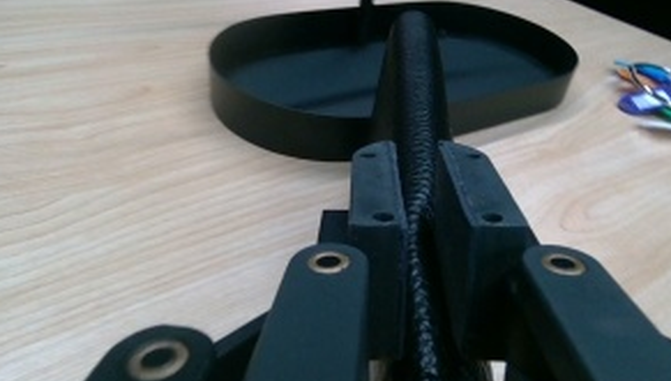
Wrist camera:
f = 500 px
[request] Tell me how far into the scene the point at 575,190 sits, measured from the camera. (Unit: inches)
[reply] 11.4 in
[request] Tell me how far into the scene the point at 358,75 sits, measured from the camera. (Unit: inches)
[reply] 14.7 in
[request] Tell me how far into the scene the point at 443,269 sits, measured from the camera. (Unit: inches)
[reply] 3.7 in
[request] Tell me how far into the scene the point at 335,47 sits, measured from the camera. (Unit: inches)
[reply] 15.9 in
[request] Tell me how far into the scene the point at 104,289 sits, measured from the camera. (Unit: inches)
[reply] 8.0 in
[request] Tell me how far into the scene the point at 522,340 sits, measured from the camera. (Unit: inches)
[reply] 2.9 in
